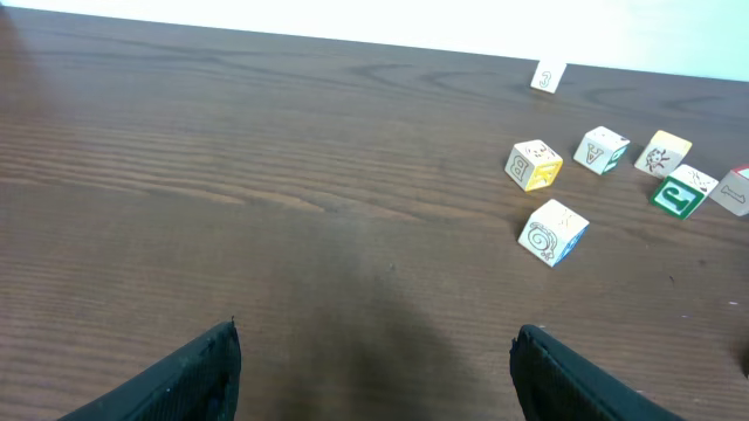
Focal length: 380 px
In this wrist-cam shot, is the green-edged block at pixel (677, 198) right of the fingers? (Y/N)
Y
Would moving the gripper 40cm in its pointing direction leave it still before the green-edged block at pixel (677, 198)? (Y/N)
N
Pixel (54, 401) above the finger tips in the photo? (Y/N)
N
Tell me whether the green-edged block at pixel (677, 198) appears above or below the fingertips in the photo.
above
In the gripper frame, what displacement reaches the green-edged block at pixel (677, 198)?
right 24.9cm, down 5.6cm and forward 21.6cm
